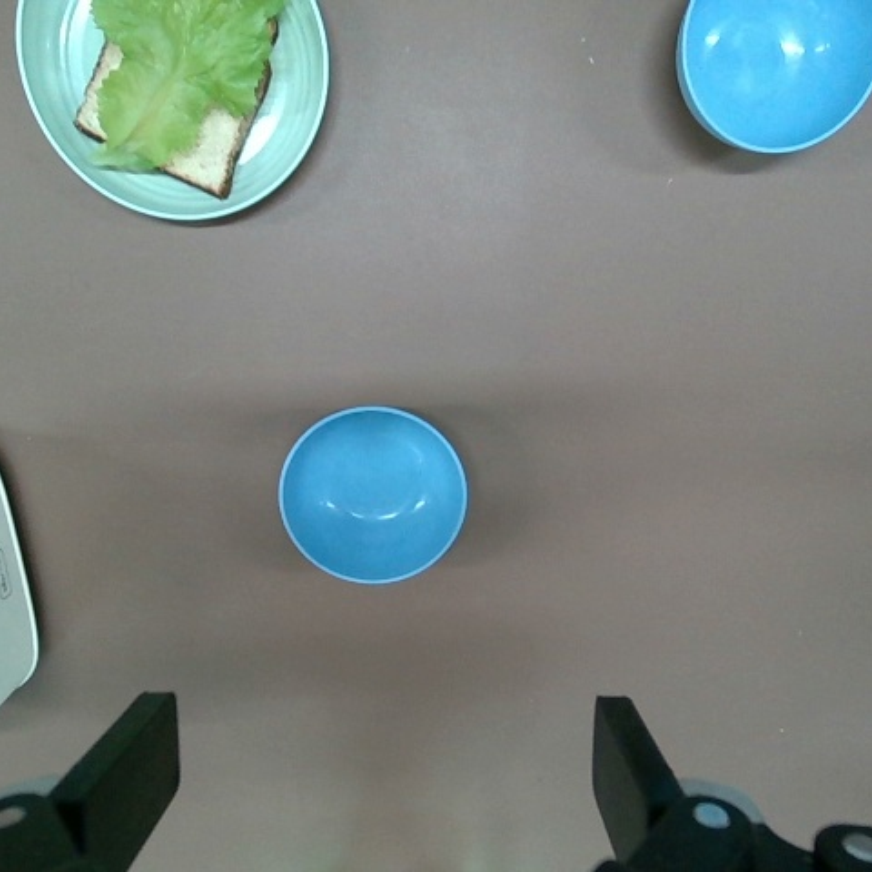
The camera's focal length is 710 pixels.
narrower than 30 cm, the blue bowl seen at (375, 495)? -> Yes.
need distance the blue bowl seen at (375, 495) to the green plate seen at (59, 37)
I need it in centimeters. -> ~37.7 cm.
